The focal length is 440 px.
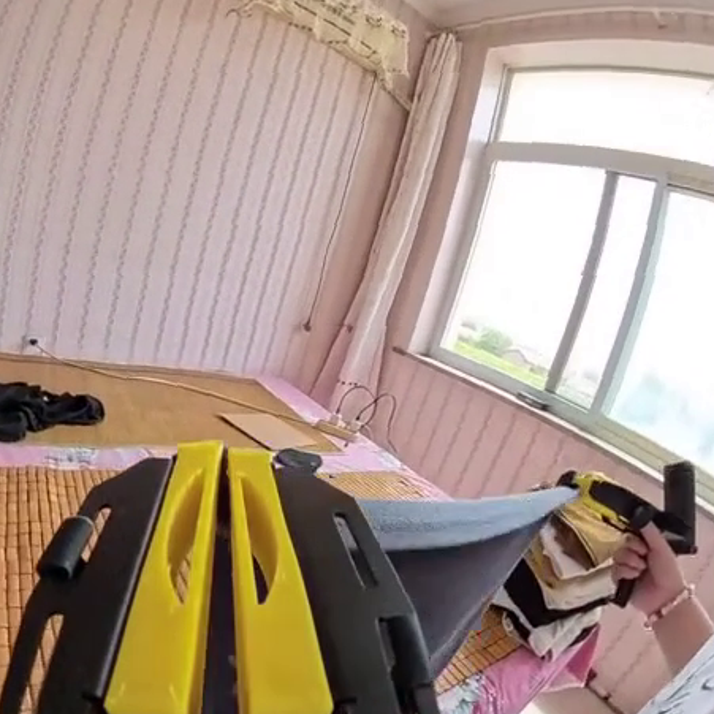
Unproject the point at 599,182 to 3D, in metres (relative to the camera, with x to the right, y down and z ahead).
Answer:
(1.319, -0.946, 2.207)

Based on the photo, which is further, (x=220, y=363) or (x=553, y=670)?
(x=220, y=363)

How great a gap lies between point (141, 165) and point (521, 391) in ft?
7.05

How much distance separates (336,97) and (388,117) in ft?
1.32

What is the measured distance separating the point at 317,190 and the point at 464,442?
5.223 feet

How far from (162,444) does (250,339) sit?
4.087 ft

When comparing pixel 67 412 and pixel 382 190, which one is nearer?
pixel 67 412

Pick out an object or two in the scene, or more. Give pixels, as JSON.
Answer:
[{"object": "gray short-sleeve garment", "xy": [459, 553]}]

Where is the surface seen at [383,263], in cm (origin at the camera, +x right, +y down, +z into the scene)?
(17.0, -55.1, 268.3)

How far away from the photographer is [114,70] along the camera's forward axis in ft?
5.04

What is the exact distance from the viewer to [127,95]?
5.311 feet

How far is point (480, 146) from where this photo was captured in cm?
265.7

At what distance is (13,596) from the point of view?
54.9 centimetres

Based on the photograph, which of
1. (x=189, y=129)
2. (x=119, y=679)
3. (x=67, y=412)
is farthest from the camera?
(x=189, y=129)

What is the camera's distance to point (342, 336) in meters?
2.93

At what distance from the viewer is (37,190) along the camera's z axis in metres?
1.49

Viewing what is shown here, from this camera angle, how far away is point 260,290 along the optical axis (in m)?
2.45

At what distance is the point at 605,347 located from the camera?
214.9cm
